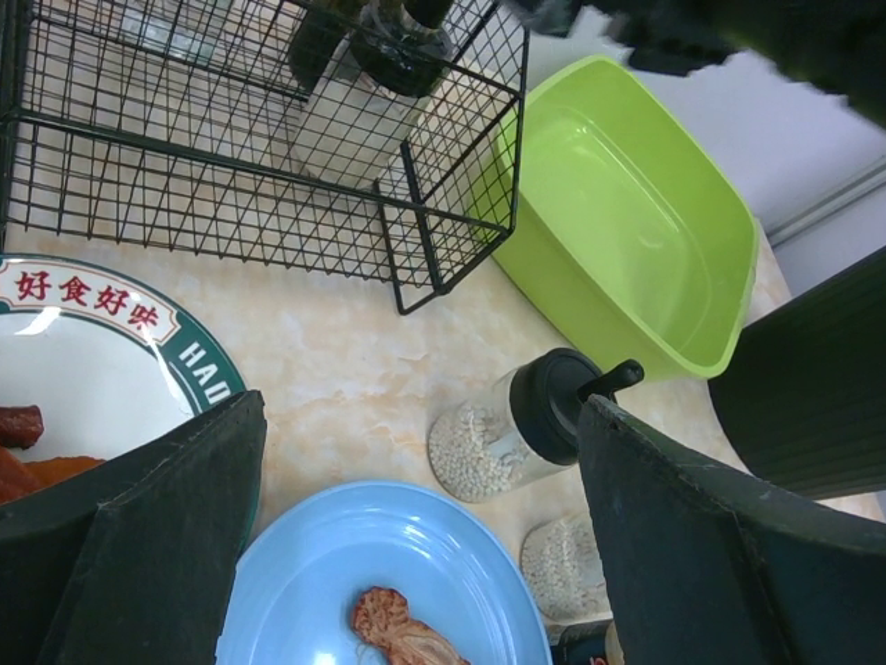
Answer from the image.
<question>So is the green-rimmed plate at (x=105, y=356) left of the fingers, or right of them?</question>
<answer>Left</answer>
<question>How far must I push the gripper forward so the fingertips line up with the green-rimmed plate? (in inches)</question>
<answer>4.1 in</answer>
